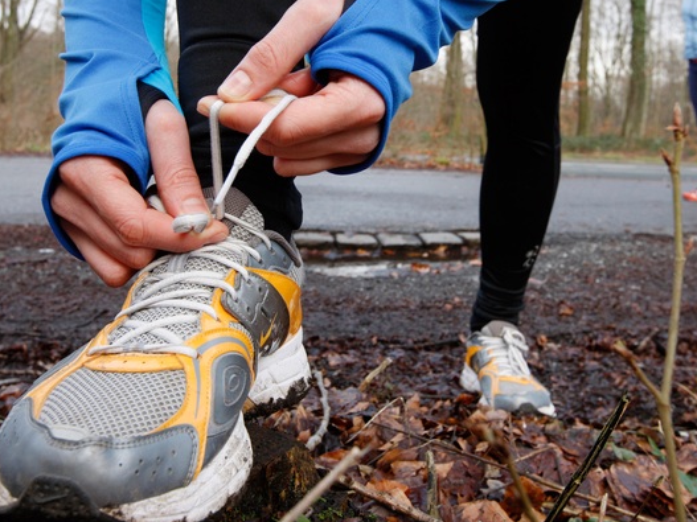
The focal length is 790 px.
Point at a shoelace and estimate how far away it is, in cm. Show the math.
Pixel: (201, 280)
Endpoints: (146, 352), (281, 90)
Apparent span = sqrt((281 - 146)**2 + (352 - 90)**2) = 295 px
True span ~ 14.4 cm
Distance = focal length * true span / apparent span = 790 * 14.4 / 295 = 38.6 cm
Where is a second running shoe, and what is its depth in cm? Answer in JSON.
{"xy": [162, 390], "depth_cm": 35.3}
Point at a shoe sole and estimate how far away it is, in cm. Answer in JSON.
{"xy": [132, 513], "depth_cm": 32.7}
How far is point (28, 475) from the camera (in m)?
0.321
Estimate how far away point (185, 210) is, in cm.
38.6
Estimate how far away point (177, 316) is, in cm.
37.7
